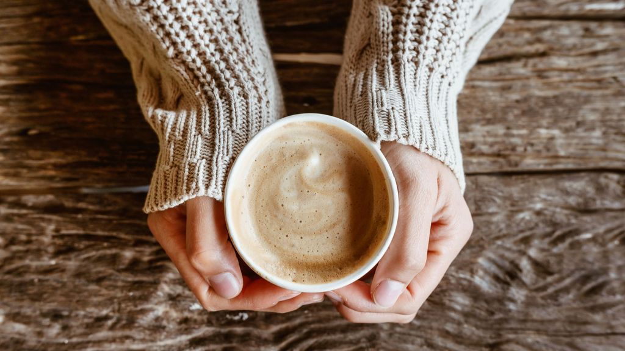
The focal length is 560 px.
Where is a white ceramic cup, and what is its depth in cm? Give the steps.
Location: (240, 181)
Edge pixels: (243, 148), (376, 263)
Span in the image = √((376 - 243)² + (263 - 148)²) = 176 px
True span ≈ 9.0 cm
Distance from the camera = focal length · true span / span in the image = 560 · 9.0 / 176 = 28.6 cm
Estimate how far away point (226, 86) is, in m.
0.324
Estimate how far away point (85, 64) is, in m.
0.413
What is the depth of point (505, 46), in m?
0.412
